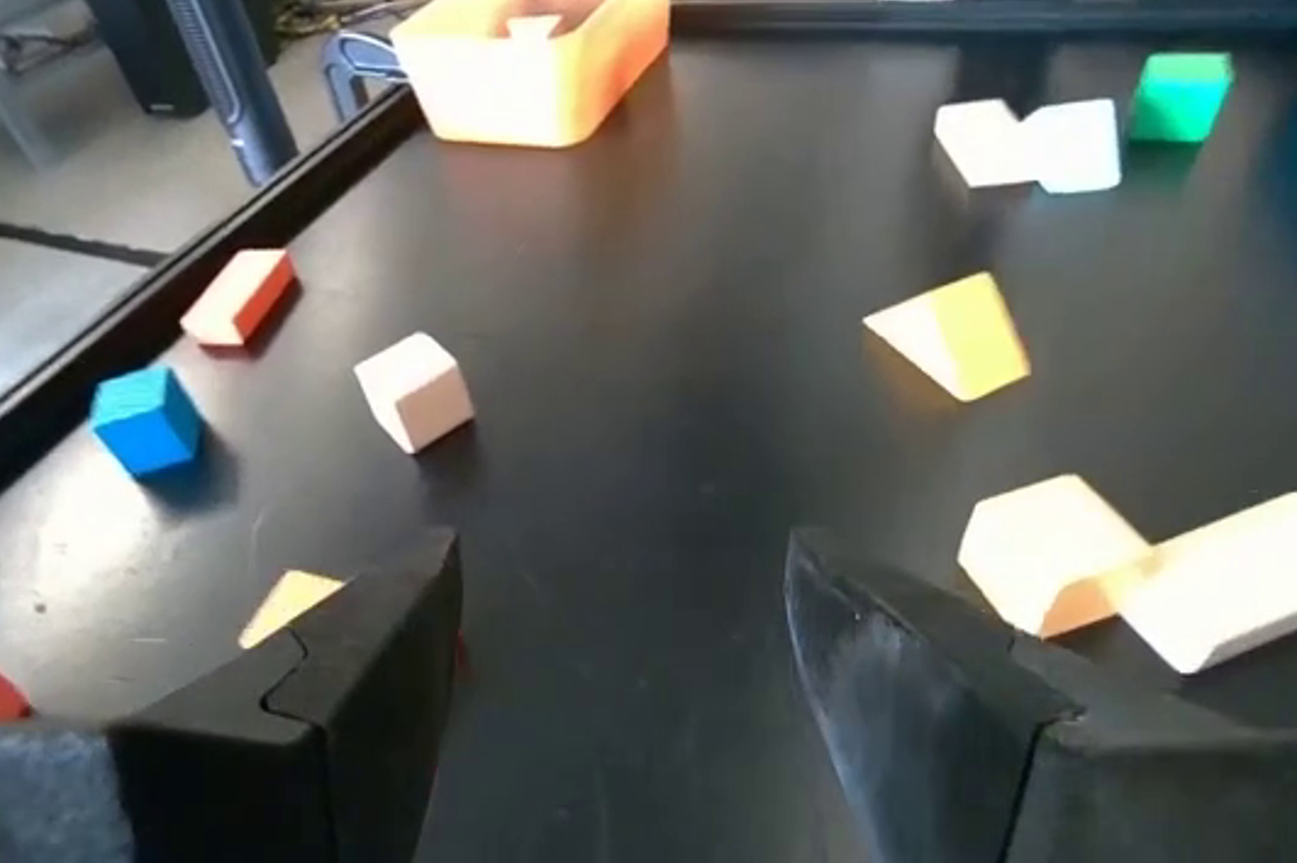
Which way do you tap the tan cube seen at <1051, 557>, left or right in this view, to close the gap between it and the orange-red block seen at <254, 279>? left
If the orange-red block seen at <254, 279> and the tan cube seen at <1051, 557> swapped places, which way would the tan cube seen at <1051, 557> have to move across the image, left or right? left
